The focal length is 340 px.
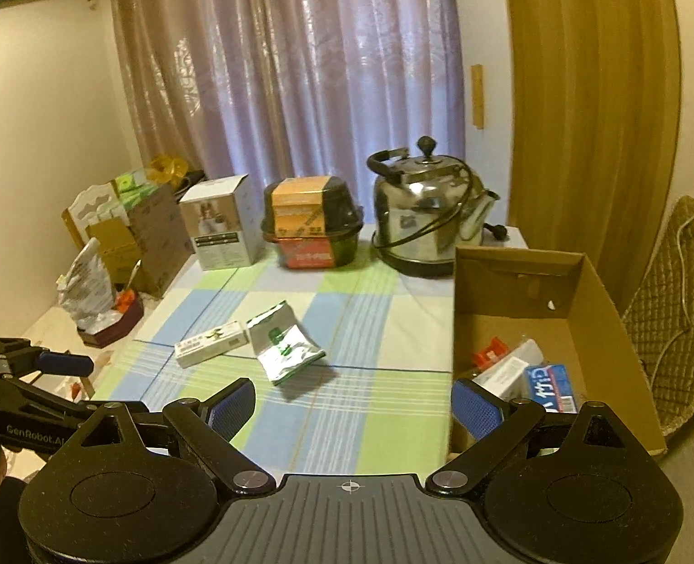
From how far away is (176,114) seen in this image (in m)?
1.596

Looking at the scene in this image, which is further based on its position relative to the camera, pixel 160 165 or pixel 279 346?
pixel 160 165

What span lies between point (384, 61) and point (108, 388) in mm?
1559

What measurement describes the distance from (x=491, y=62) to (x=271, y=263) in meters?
0.801

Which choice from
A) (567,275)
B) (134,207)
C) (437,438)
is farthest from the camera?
(134,207)

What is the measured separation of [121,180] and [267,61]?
2.937ft

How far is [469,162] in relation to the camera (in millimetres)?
1325

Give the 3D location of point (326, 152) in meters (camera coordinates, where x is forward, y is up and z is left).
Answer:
(1.602, 0.644, 0.101)

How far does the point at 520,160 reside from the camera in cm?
68.3

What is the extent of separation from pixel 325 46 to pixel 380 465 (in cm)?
161.3

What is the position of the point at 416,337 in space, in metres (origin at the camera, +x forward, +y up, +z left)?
(0.521, -0.087, -0.110)

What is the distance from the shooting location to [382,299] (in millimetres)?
610

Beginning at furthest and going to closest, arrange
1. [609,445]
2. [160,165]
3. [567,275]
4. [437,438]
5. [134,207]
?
[160,165] > [134,207] > [567,275] > [437,438] > [609,445]

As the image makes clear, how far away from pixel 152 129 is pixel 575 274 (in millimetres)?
2180

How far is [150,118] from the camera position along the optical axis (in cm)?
163.6

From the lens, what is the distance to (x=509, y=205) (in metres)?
0.754

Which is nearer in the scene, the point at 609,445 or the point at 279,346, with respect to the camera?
the point at 609,445

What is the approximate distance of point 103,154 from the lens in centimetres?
157.4

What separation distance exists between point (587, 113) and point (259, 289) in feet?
2.781

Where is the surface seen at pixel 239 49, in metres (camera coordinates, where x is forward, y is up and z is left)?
(1.305, 1.136, 0.520)

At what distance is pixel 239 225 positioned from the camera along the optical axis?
2.291 ft

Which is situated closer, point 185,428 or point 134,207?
point 185,428

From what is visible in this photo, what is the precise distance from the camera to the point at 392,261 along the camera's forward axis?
0.666 metres
